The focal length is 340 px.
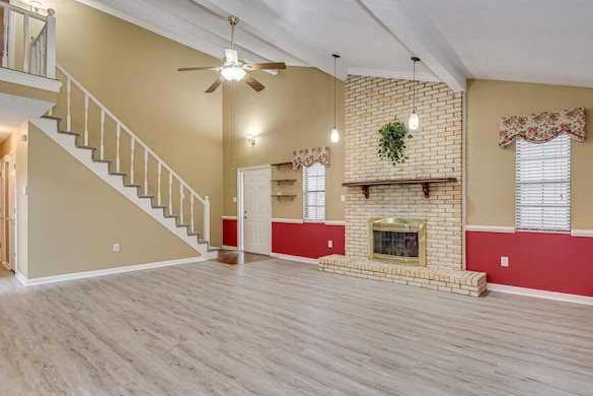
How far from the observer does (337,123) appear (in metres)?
6.65

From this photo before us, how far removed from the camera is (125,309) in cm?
414

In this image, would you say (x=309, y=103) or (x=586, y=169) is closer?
(x=586, y=169)

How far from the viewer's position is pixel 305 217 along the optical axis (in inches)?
285

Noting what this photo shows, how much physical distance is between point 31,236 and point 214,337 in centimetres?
391

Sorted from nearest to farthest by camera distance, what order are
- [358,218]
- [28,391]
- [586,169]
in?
1. [28,391]
2. [586,169]
3. [358,218]

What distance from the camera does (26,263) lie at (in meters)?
5.25

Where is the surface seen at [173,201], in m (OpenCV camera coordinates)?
(-2.96, 0.08, 8.24)

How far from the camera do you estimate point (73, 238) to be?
5.68 meters

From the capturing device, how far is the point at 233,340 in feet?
10.5

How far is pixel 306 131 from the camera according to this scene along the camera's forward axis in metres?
7.14

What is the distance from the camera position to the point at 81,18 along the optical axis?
684 centimetres

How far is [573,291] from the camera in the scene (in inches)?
169

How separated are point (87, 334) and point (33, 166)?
3317 millimetres

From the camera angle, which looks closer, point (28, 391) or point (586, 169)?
point (28, 391)

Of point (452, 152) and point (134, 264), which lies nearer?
point (452, 152)

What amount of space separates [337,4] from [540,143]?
10.8 ft

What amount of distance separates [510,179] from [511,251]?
3.31 ft

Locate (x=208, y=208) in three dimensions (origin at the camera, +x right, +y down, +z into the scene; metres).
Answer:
(-1.98, 0.24, 7.66)

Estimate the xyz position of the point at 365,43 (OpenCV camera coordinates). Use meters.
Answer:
(0.92, -2.07, 4.50)

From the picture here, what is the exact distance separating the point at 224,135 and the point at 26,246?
507cm

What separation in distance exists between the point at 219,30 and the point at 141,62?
12.0 feet

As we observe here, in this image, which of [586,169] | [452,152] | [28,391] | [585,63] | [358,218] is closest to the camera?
[28,391]
